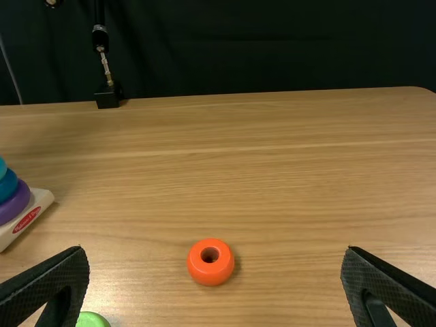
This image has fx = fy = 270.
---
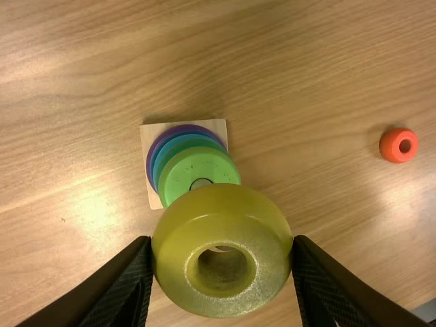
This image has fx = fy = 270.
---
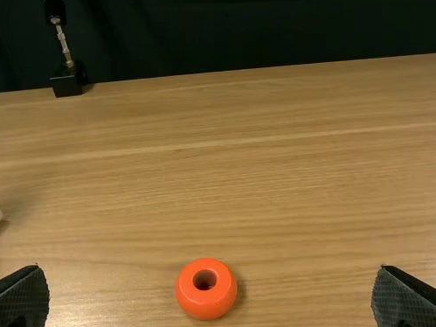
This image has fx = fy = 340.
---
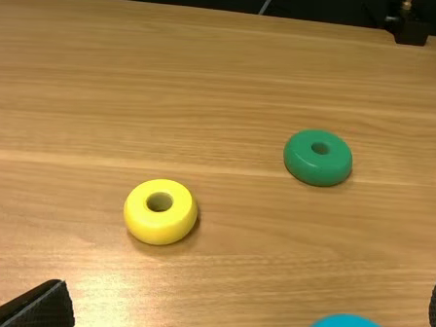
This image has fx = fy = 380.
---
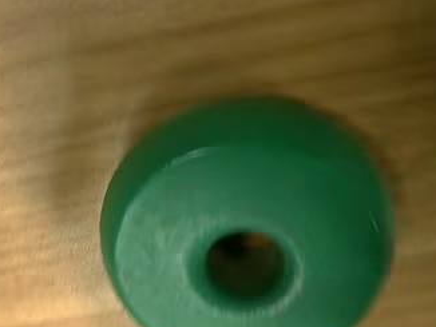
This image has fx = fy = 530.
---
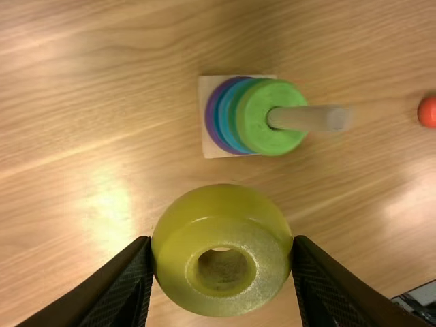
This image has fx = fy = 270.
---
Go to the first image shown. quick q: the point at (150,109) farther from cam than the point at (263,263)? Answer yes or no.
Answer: yes
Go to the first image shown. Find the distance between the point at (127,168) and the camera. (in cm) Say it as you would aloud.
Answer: thirty-nine centimetres
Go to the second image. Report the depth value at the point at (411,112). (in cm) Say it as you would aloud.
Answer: thirty-three centimetres
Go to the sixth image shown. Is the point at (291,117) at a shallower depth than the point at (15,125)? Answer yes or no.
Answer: yes
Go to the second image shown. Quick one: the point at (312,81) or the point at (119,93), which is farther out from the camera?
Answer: the point at (312,81)
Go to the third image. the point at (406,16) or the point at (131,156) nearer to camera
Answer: the point at (131,156)
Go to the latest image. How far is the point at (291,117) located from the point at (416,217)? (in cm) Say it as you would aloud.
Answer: thirty-four centimetres
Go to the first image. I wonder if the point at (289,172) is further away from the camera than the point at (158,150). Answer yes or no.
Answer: no
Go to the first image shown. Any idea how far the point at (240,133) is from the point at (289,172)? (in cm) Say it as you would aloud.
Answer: thirteen centimetres
